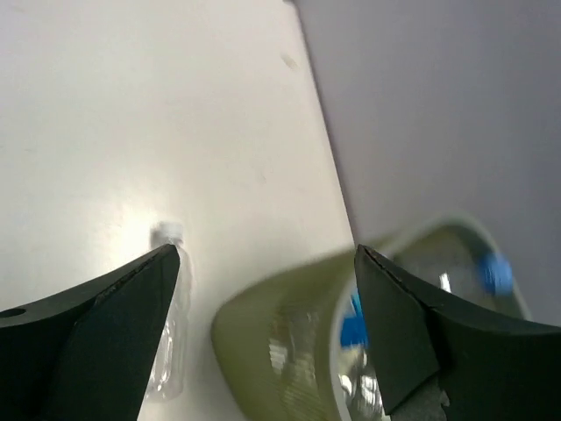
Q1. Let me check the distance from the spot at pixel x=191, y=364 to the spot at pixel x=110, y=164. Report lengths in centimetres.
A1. 29.1 centimetres or so.

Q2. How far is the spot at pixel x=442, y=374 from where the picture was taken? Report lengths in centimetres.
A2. Close to 7.2 centimetres.

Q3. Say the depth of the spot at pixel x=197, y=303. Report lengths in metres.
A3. The camera is 0.479 metres from the spot at pixel x=197, y=303.

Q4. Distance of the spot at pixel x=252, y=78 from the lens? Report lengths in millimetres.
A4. 620 millimetres or so.

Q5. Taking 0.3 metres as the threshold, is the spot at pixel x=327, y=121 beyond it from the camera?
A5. Yep

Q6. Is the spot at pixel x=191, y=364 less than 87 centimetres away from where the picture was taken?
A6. Yep

